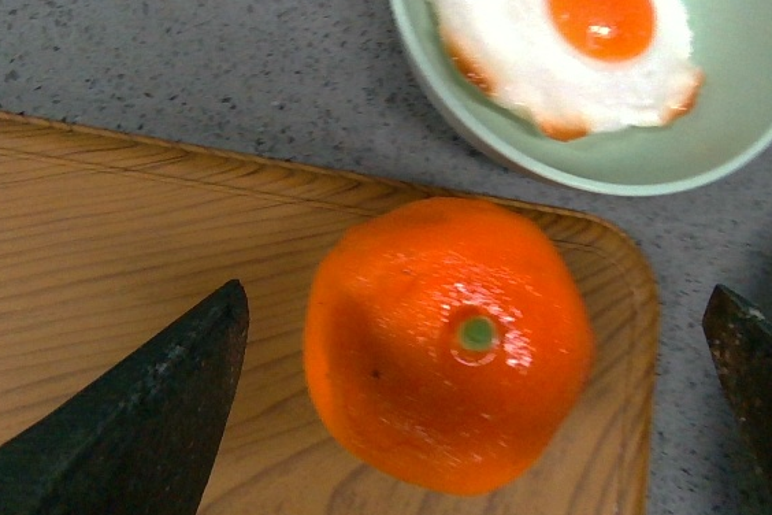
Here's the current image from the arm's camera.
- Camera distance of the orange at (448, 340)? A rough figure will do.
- 11 centimeters
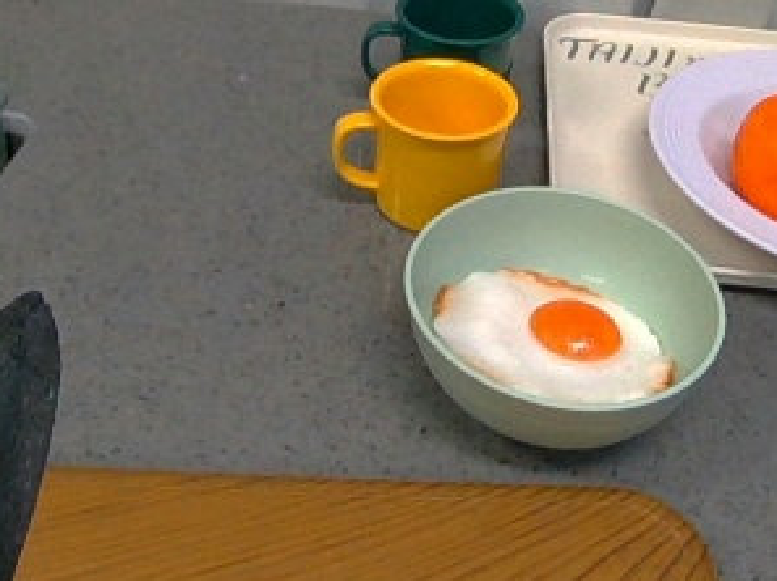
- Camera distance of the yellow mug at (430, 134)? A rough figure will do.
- 51 centimeters
